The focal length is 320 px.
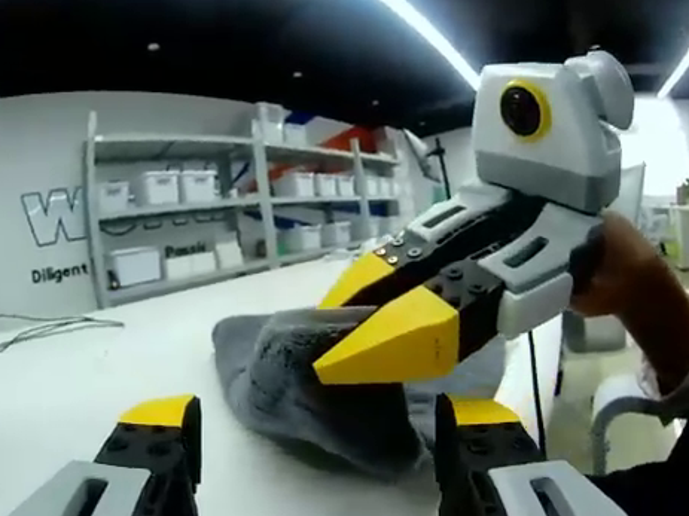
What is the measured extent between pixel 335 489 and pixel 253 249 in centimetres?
356.6

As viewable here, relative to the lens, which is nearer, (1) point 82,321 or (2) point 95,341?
(2) point 95,341

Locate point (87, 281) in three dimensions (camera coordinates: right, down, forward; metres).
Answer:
(-2.258, 0.210, 2.095)

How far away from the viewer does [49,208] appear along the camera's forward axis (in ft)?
5.959

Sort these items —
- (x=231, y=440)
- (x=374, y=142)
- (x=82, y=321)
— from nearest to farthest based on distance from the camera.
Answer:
1. (x=231, y=440)
2. (x=82, y=321)
3. (x=374, y=142)

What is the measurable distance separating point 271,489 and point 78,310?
2.932 m

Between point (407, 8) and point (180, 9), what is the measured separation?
1.872 metres

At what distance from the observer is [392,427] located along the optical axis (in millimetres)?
125

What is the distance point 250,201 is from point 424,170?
5.150 feet

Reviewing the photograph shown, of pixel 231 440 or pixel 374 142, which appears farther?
pixel 374 142

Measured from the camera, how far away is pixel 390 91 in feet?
14.056

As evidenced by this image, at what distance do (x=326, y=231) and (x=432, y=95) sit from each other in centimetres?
298.3

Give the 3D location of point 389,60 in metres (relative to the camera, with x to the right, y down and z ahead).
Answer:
(0.611, -2.482, 3.389)

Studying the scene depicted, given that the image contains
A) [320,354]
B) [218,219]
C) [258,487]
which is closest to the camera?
[320,354]

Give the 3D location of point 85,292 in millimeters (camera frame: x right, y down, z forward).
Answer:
(-2266, 303, 2076)

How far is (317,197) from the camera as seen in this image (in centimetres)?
350.8

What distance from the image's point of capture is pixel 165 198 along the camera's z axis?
2.147 m

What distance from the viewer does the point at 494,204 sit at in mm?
155

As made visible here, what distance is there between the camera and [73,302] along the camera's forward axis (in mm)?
1970

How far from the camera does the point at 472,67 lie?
10.668 feet

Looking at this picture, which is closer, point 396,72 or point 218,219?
point 218,219

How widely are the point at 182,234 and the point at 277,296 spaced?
260.4 centimetres

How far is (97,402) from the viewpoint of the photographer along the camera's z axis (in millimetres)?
255
